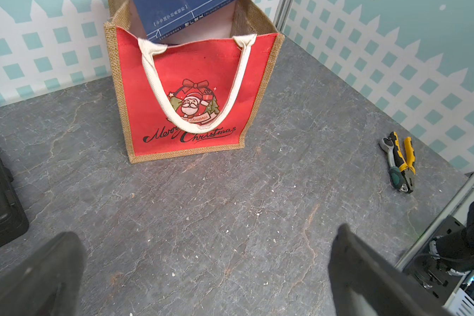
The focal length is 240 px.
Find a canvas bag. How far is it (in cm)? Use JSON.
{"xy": [190, 89], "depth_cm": 36.4}
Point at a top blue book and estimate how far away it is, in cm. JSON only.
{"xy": [173, 0], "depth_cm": 26.9}
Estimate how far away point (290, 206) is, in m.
0.471
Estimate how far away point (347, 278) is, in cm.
8.3
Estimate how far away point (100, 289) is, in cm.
35.6
